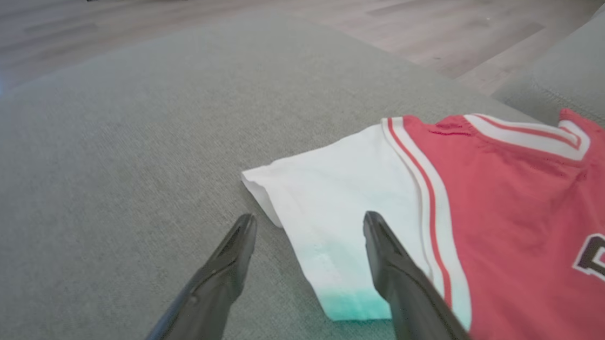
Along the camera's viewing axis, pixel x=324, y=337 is 11.9 cm out.
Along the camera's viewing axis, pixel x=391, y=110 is 25.8 cm out.
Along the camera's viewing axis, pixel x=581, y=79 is 39.8 cm out.
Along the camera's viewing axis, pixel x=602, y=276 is 12.1 cm out.
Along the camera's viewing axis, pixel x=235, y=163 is 20.5 cm out.
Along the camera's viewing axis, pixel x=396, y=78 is 31.6 cm out.
